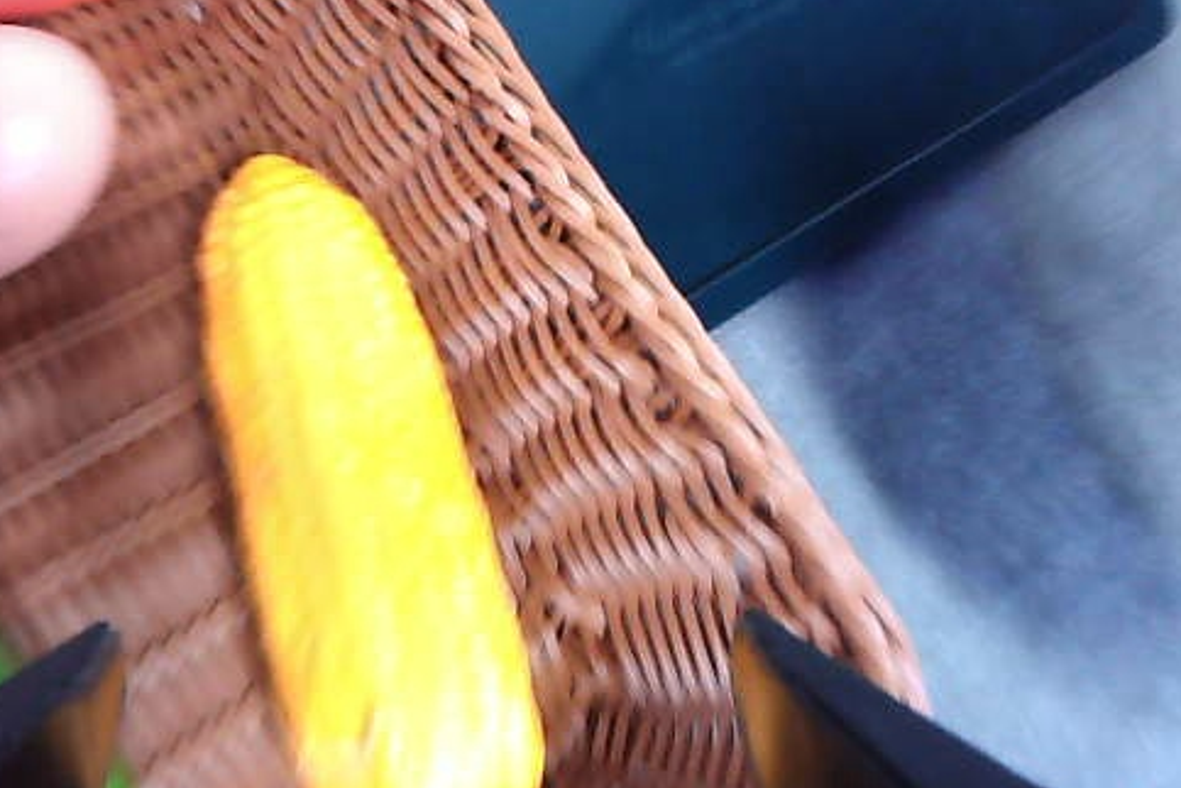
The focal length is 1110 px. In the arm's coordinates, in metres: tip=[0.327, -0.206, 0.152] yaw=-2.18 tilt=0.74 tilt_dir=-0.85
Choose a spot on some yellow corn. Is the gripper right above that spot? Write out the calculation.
Yellow corn: pixel (365, 600)
Going straight down, the gripper lands at: (351, 699)
Offset right in the picture ~ 0.002 m
Offset up in the picture ~ 0.017 m
Picture right, in the arm's axes = (cos(yaw), sin(yaw)) = (cos(-2.18), sin(-2.18)) = (-0.572, -0.820)
Picture up, in the arm's axes = (-sin(yaw), cos(yaw)) = (0.820, -0.572)
Move = offset right * picture right + offset up * picture up = 0.002 * (-0.572, -0.820) + 0.017 * (0.820, -0.572) = (0.013, -0.011) m
New position = tip + move = (0.327, -0.206) + (0.013, -0.011) = (0.340, -0.217) m
Length of the move = sqrt(0.013**2 + (-0.011)**2) = 0.017 m
Lined up (within 0.02 m)? 0.017 < 0.02, so yes
